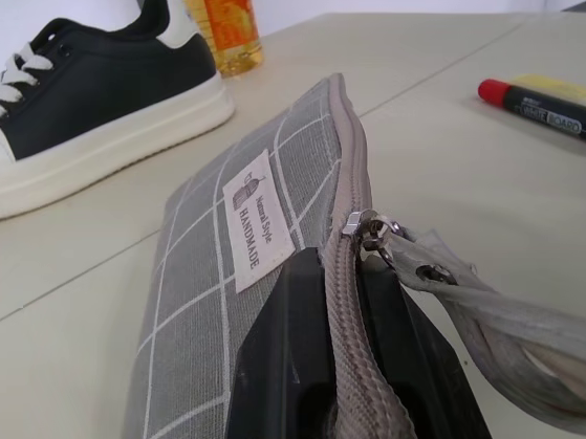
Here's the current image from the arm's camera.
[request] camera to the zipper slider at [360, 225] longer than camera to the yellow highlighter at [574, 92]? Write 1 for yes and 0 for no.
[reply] 0
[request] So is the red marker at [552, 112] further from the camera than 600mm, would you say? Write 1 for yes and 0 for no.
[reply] 0
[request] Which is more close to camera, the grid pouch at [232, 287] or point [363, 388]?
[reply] Point [363, 388]
